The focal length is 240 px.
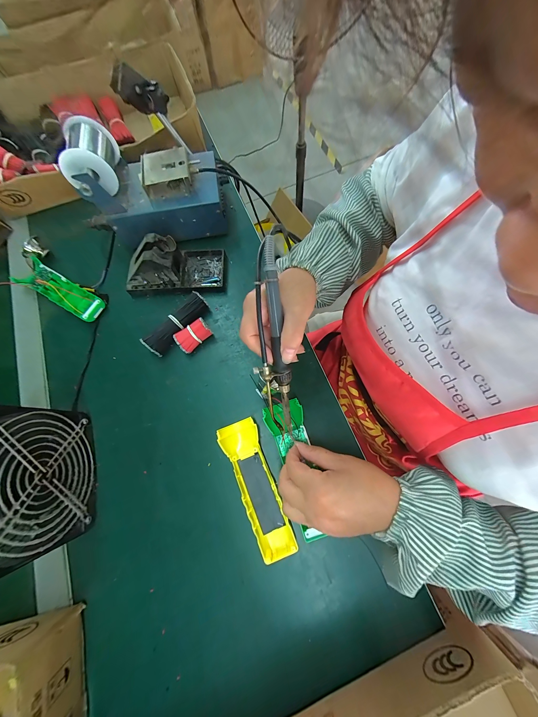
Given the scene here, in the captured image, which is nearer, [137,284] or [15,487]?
[15,487]

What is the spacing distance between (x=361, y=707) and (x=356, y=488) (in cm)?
20.5

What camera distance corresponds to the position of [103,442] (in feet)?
1.08

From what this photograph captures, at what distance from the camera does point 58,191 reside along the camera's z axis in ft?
1.38

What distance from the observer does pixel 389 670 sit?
0.799 feet

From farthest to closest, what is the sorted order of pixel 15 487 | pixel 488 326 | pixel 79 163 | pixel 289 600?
1. pixel 79 163
2. pixel 289 600
3. pixel 15 487
4. pixel 488 326

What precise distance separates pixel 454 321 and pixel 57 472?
431 millimetres

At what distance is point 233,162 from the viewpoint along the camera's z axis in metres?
1.30

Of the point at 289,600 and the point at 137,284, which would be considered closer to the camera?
the point at 289,600

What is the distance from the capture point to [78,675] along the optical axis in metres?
0.25

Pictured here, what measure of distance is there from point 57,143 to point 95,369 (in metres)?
0.49

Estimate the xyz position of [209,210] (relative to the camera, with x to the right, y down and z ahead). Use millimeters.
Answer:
(-94, -233, 373)

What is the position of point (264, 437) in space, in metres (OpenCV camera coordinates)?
(-0.006, 0.109, 0.329)

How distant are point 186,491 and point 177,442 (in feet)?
0.21

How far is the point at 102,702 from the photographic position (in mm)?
253

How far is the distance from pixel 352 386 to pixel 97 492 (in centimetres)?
39.7

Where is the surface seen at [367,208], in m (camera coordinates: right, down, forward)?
(0.127, -0.195, 0.306)

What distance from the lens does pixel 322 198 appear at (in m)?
1.72

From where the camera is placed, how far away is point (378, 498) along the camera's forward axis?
0.21m

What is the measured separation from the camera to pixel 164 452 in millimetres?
325

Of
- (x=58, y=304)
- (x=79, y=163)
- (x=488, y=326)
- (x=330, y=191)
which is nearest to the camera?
(x=488, y=326)

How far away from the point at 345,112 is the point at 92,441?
90.55 inches

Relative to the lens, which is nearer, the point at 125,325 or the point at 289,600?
the point at 289,600
